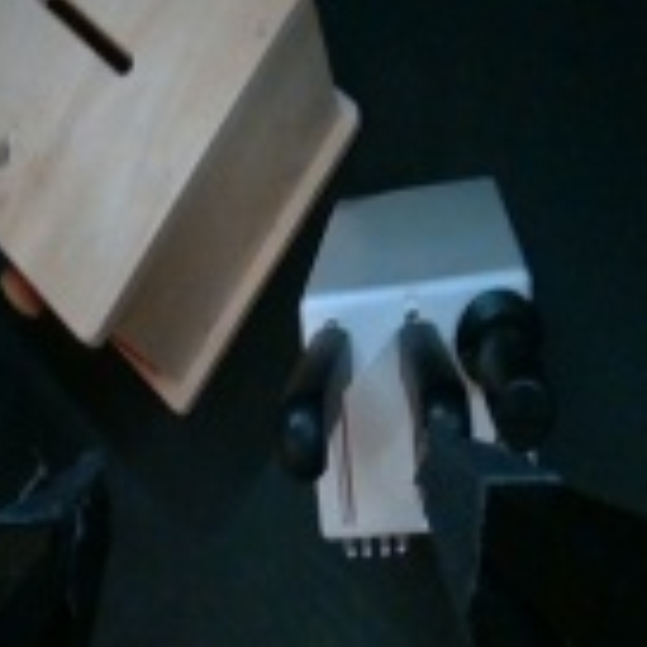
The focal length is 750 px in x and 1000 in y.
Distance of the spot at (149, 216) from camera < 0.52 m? Yes.
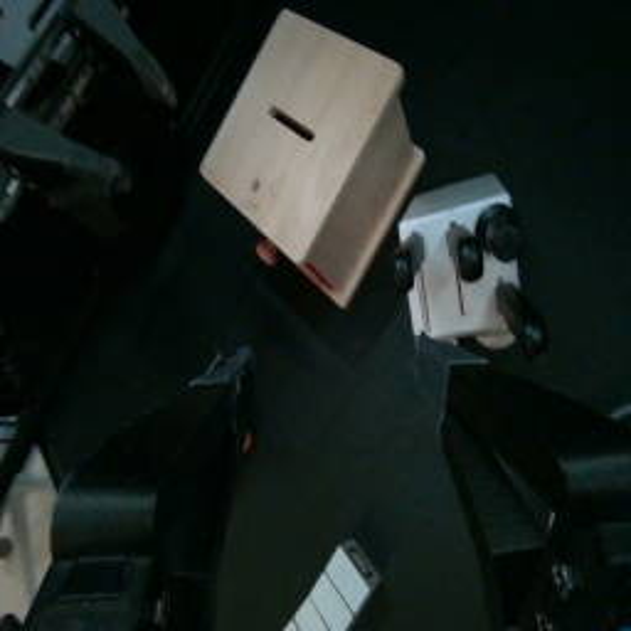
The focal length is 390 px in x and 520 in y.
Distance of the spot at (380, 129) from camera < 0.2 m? No.
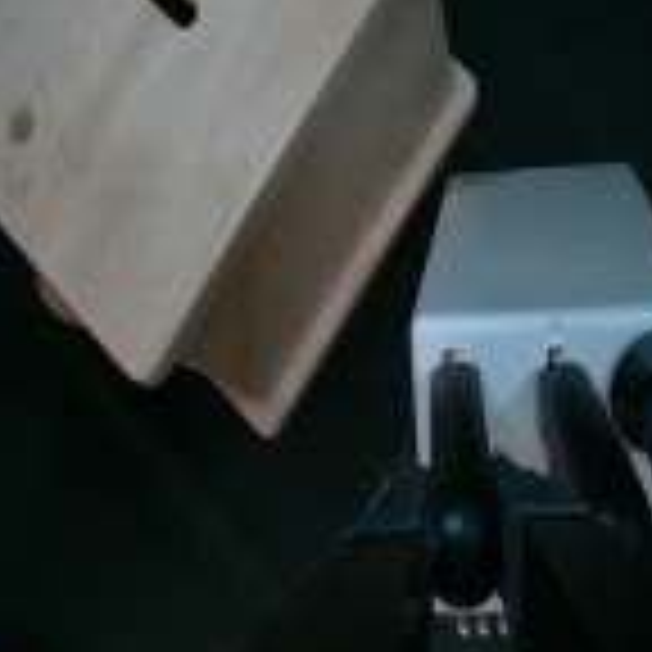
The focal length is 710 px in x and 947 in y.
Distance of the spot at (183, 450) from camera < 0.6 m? Yes.
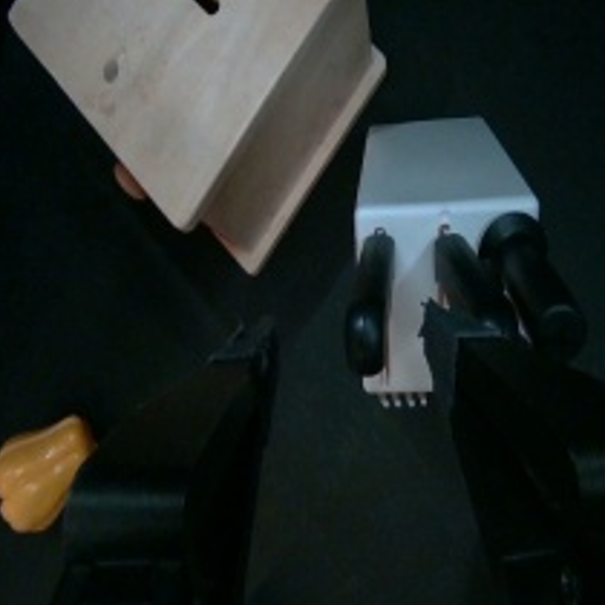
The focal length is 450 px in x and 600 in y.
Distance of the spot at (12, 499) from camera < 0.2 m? No.
